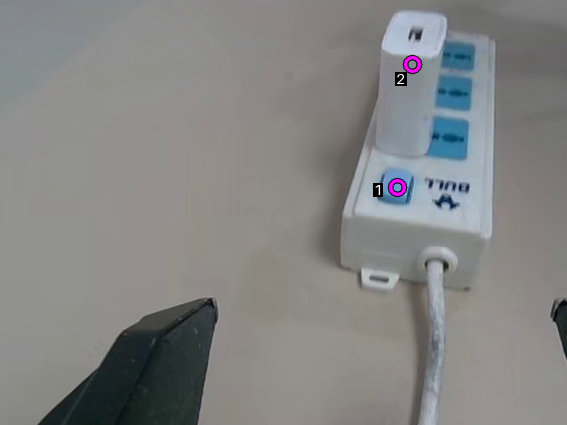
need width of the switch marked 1 around 1.2 centimeters
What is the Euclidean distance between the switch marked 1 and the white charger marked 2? around 4.4 centimeters
